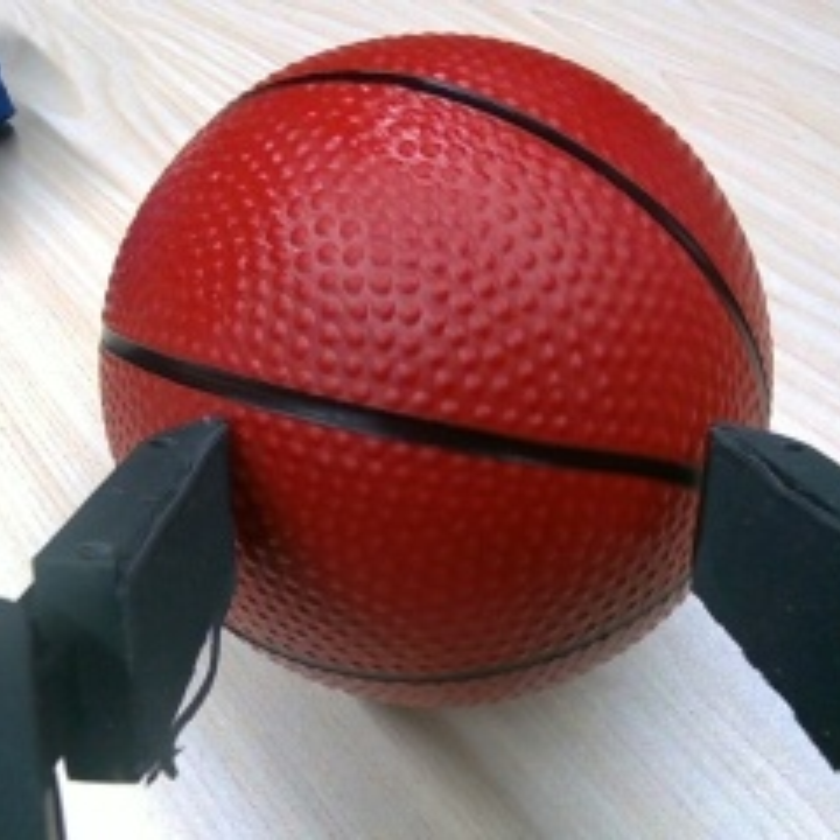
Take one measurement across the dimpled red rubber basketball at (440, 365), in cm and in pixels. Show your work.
Real size ≈ 7.9 cm
Edge pixels: (236, 502), (713, 184)
Size in the image = sqrt((713 - 236)^2 + (502 - 184)^2) = 573 px
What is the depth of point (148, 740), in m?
0.068
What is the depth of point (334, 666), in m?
0.107
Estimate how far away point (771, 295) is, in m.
0.246
